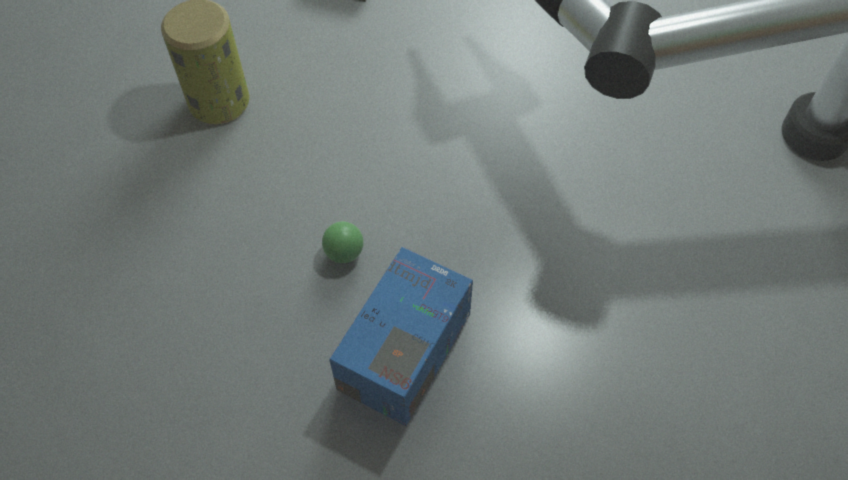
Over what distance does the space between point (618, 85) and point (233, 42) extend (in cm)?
39.3

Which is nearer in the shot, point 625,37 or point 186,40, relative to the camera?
point 625,37

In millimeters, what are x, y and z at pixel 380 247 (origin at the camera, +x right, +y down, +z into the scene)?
(-42, 7, 880)

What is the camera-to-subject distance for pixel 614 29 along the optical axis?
2.302 feet

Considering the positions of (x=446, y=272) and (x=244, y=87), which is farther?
(x=244, y=87)

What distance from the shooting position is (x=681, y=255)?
0.873m

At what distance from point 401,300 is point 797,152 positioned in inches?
17.95

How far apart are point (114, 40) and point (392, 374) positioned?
54.8 cm

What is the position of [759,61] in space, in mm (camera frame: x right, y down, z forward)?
(372, -198, 1000)

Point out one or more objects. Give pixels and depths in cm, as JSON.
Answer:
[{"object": "ball", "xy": [342, 242], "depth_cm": 84.0}, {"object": "can", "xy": [206, 60], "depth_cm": 87.3}]

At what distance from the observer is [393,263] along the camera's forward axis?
0.792 metres

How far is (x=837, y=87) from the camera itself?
0.859m

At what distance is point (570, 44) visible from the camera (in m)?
1.015

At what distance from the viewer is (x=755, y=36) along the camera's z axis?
2.292 feet

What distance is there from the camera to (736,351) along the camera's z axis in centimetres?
82.1

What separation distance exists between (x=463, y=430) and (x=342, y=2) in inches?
20.96

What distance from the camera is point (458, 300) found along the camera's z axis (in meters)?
0.773

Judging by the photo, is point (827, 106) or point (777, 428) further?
point (827, 106)
